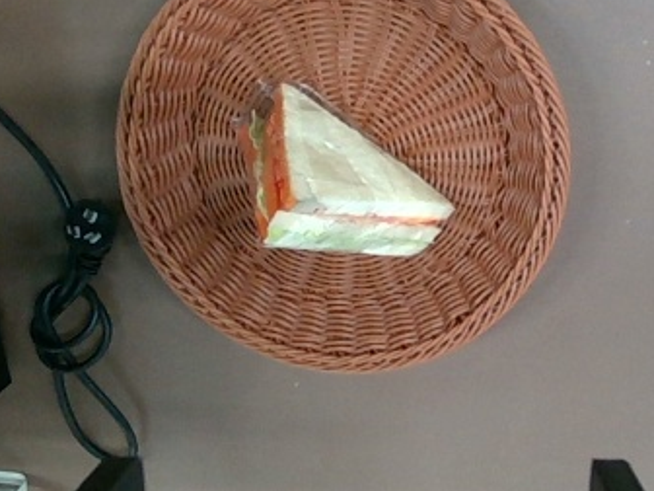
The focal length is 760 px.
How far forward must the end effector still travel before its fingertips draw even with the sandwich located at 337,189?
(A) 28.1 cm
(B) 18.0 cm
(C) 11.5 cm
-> A
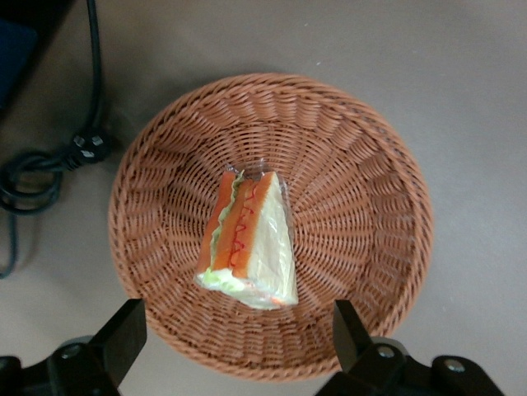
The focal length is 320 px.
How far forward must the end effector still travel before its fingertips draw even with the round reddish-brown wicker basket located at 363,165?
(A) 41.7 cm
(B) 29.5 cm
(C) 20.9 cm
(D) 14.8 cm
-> D
